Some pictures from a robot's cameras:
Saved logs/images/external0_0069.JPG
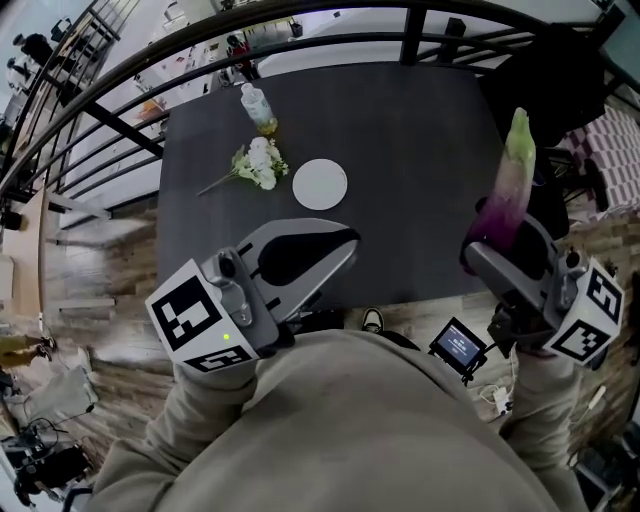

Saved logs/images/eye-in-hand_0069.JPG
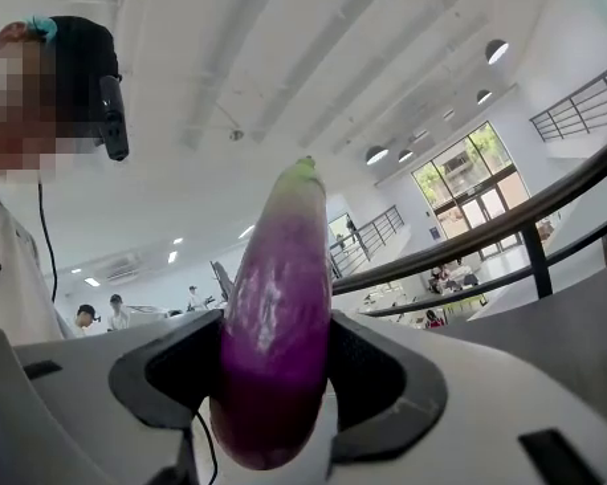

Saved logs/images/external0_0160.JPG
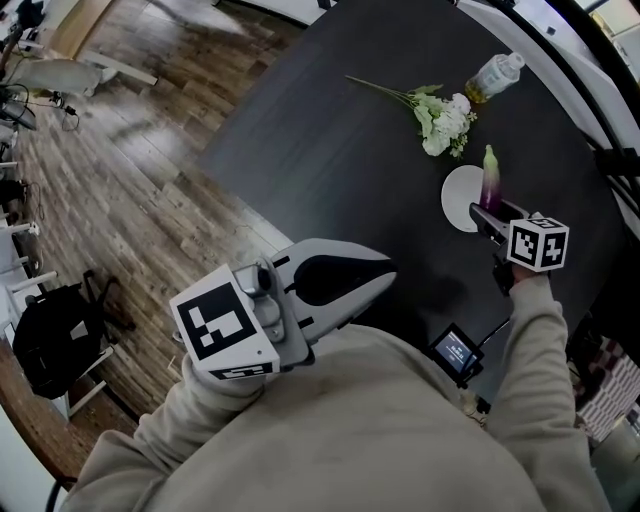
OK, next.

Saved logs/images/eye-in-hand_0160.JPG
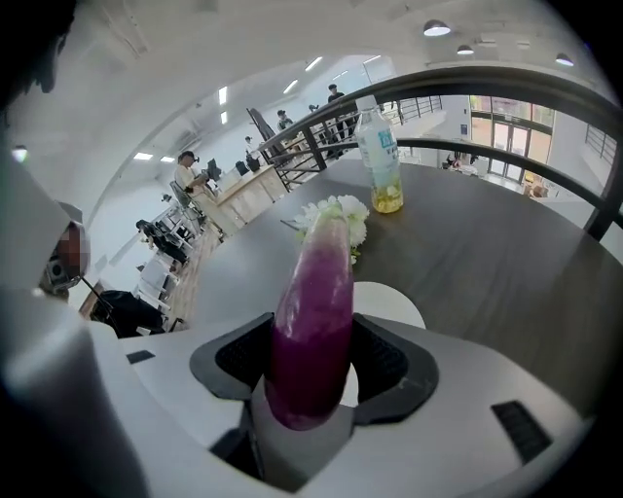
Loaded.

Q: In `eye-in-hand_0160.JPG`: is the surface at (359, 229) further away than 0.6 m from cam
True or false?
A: false
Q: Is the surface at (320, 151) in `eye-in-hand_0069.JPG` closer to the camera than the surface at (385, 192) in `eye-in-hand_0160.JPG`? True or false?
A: false
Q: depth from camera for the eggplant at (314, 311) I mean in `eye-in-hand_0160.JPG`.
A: 0.08 m
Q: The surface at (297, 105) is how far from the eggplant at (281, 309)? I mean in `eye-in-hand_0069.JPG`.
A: 4.01 m
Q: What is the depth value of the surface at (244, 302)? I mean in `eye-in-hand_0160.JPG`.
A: 0.29 m
